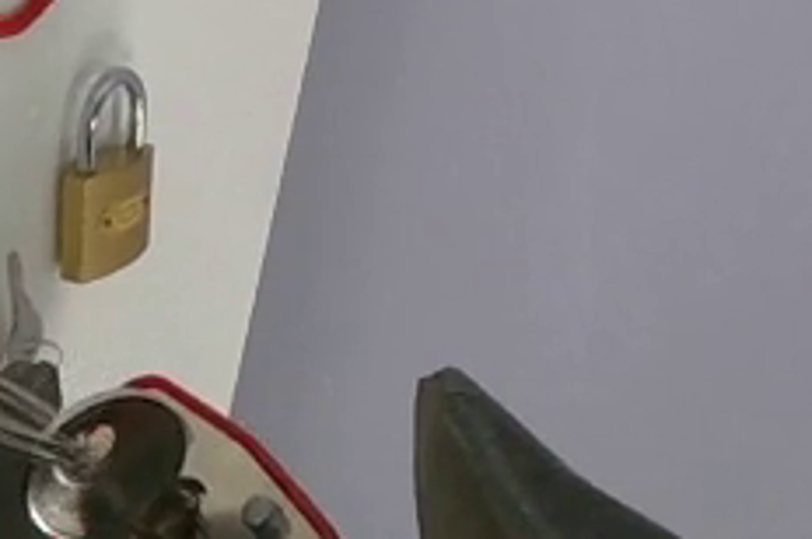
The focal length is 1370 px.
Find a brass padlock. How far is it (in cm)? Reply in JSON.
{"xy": [110, 176], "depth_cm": 47.2}
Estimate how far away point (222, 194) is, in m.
0.590
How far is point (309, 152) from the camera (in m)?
0.704
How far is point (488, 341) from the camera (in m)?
0.671
